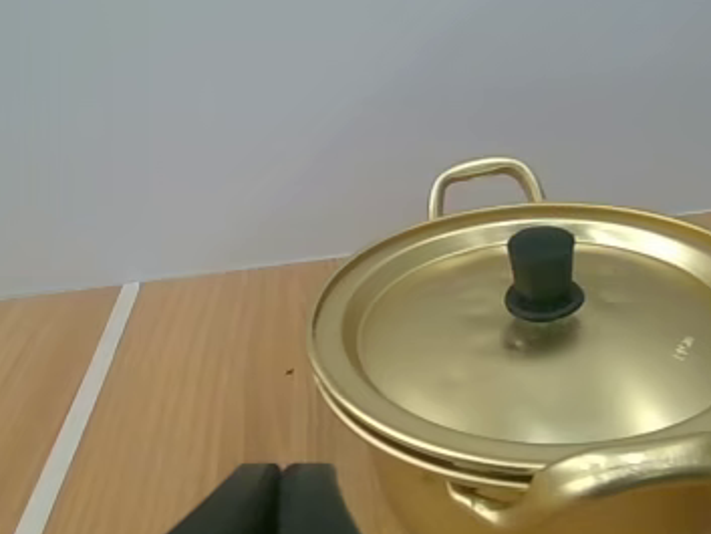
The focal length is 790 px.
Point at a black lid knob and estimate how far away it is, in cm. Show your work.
Position in the image: (544, 293)
Edges: (544, 226), (544, 321)
Size in pixels = 321 - 226 = 95 px
Real size ≈ 3.3 cm
Depth = focal length · real size / size in pixels = 790 · 3.3 / 95 = 27.4 cm
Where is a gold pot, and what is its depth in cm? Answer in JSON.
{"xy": [562, 373], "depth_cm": 25.0}
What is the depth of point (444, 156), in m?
0.46
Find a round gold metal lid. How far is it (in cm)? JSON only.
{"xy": [683, 341], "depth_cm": 25.7}
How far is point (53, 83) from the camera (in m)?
0.43
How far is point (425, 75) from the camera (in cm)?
43.6
